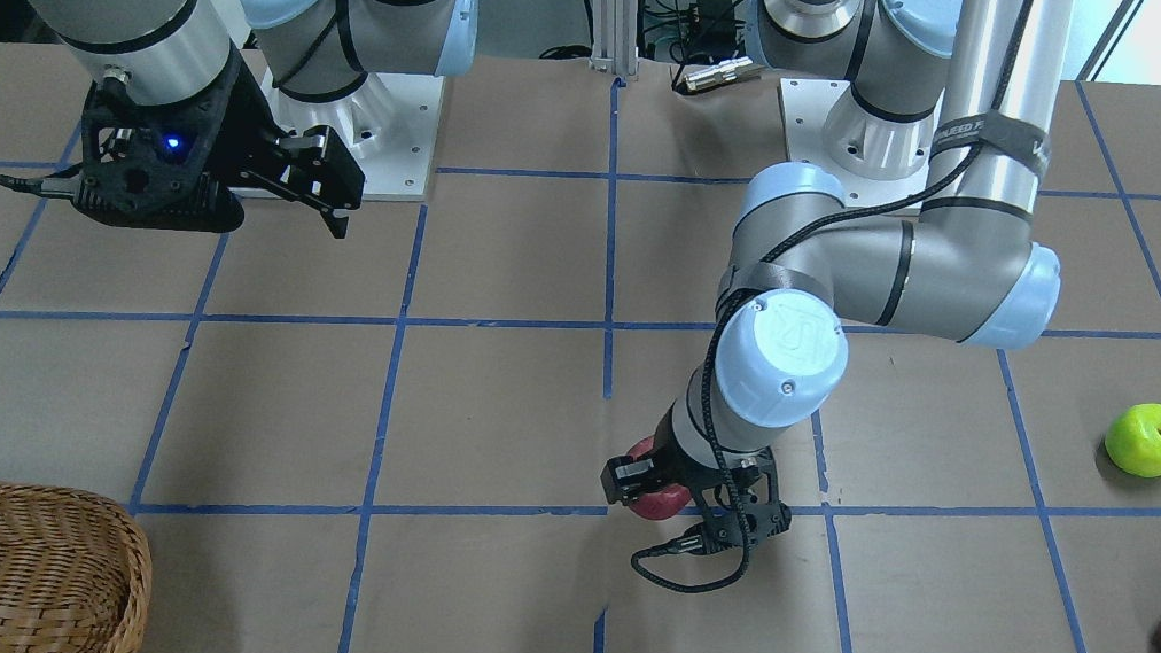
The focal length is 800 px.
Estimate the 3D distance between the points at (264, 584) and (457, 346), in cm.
32.6
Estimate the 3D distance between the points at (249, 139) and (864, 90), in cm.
76.3
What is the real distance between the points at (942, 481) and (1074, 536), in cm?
14.7
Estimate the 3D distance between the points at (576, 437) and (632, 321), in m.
0.169
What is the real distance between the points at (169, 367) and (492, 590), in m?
0.468
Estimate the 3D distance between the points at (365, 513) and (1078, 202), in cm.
100.2
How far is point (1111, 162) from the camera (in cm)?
115.5
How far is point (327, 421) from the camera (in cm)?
89.3
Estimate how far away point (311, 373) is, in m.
0.918
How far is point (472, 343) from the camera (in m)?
0.949
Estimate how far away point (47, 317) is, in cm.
94.1
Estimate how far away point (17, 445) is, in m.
0.859
